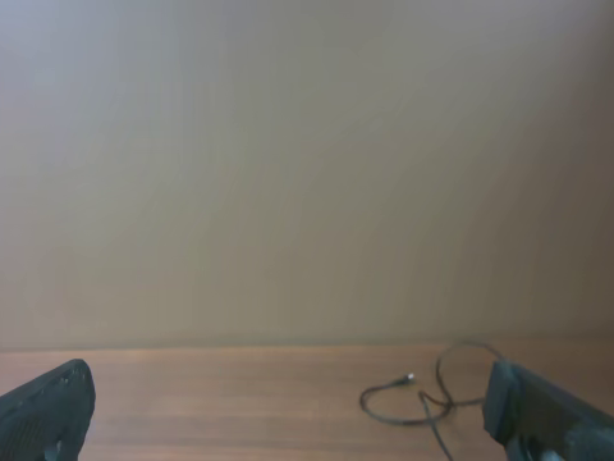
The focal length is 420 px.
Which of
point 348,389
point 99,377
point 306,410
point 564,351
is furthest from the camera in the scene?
point 99,377

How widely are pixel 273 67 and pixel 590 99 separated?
1.384ft

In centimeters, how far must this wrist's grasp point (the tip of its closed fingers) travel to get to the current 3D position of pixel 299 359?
55.7

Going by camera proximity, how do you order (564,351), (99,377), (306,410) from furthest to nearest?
1. (99,377)
2. (564,351)
3. (306,410)

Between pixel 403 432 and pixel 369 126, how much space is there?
15.41 inches

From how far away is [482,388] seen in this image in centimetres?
51.7

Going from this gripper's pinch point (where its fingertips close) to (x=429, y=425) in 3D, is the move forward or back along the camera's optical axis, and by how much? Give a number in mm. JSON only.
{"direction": "forward", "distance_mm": 364}

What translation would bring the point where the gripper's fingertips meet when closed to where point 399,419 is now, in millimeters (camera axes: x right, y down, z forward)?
(108, 181, 380)

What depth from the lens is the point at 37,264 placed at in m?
0.707

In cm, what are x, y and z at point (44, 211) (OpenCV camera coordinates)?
(-44.1, -3.1, 68.0)

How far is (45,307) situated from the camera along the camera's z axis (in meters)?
0.728

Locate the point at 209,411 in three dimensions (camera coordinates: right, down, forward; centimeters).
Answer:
(-12.4, 22.9, 52.1)

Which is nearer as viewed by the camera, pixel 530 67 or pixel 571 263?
pixel 530 67

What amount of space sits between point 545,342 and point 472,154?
0.962ft

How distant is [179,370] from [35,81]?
499mm

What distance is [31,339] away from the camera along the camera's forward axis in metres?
0.748

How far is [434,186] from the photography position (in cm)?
59.7

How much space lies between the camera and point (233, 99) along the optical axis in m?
0.599

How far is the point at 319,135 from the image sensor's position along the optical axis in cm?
59.9

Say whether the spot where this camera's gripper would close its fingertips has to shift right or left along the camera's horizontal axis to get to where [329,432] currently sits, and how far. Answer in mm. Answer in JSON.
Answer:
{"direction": "right", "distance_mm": 27}

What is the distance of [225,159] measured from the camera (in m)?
0.624

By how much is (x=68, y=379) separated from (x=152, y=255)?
0.630 meters

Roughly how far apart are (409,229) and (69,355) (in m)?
0.617

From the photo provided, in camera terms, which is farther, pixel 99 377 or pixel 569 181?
pixel 99 377

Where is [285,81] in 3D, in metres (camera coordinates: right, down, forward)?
(-0.030, -0.210, 0.584)

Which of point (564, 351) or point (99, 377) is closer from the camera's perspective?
point (564, 351)

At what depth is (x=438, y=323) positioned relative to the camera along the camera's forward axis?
25.40 inches
